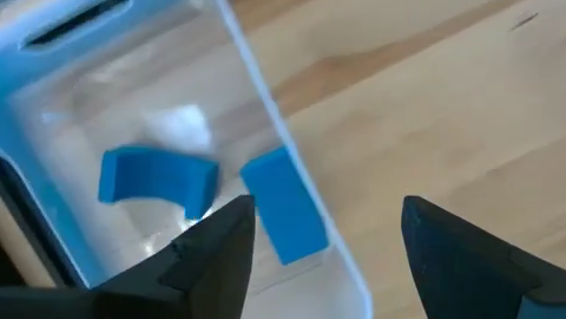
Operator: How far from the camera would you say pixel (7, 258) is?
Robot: ~26.8 cm
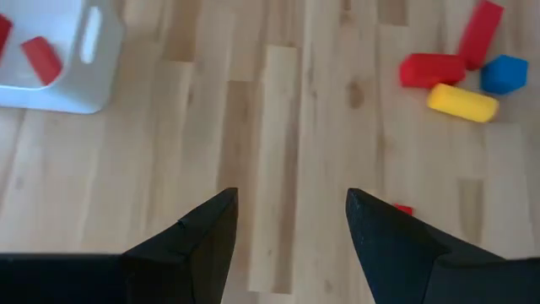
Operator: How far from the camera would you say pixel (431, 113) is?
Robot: ~32.3 cm
